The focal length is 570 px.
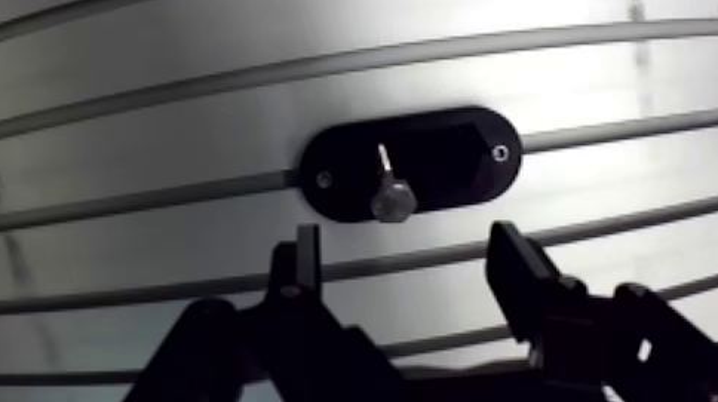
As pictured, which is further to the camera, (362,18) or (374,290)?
(374,290)

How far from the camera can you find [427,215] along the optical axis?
27.3cm

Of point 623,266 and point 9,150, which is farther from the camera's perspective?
point 623,266

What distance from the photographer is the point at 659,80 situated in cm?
26.2

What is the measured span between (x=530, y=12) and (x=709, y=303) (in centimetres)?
21.0

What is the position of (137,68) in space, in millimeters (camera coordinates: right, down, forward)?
(-103, -62, 247)

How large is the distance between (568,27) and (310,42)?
12.5cm

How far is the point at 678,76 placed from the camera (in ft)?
0.858

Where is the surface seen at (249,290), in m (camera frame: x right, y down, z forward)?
(-0.055, 0.045, 0.283)

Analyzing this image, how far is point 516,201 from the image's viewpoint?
0.901 ft

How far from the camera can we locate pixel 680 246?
288mm

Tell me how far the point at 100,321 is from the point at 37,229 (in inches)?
2.38

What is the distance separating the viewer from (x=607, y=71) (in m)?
0.259

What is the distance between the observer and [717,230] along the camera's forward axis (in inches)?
11.32

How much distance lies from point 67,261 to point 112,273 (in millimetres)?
26

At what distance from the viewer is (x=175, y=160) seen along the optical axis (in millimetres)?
260

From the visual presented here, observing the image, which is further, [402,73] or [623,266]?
[623,266]
